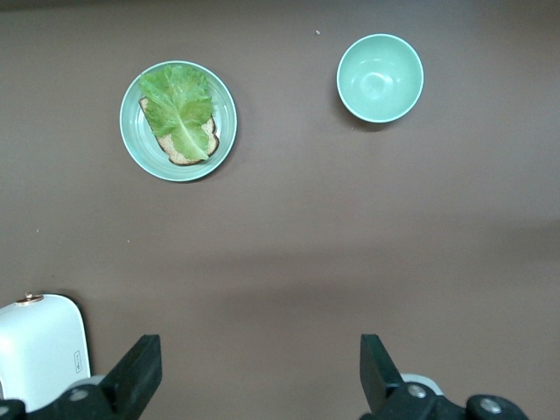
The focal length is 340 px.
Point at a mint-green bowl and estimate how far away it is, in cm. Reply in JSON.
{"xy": [380, 74], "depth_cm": 56.1}
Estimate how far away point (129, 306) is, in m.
0.62
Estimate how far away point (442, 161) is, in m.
0.58
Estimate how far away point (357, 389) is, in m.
0.63
